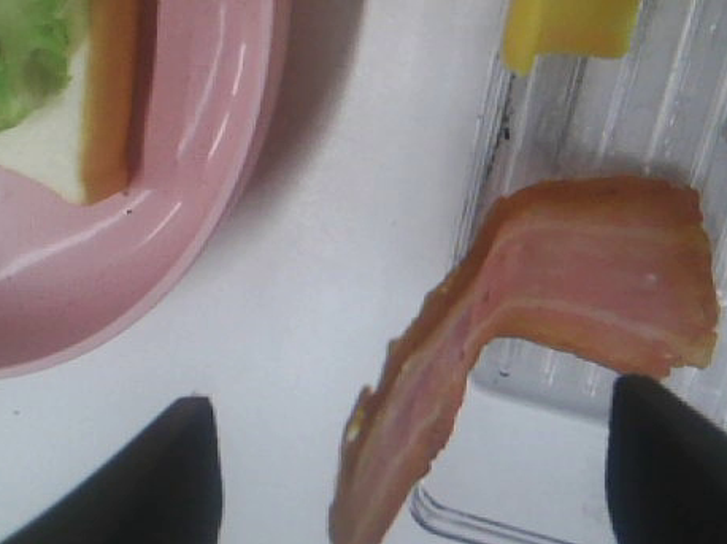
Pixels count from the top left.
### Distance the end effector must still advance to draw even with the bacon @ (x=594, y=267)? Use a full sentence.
The bacon @ (x=594, y=267) lies ahead of the gripper tips, along the gripper axis, by 7.3 cm.

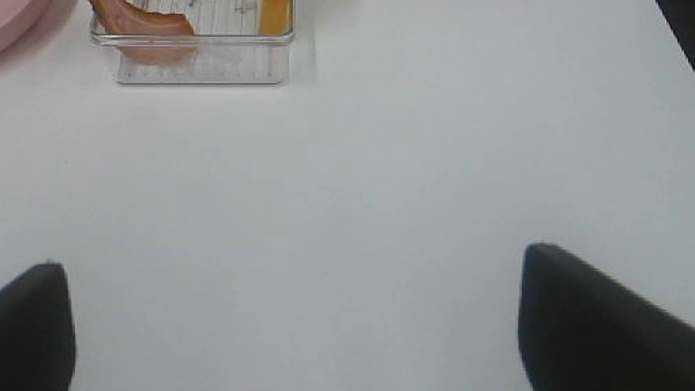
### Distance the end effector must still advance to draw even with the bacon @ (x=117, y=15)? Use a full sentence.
The bacon @ (x=117, y=15) lies ahead of the gripper tips, along the gripper axis, by 34.9 cm.

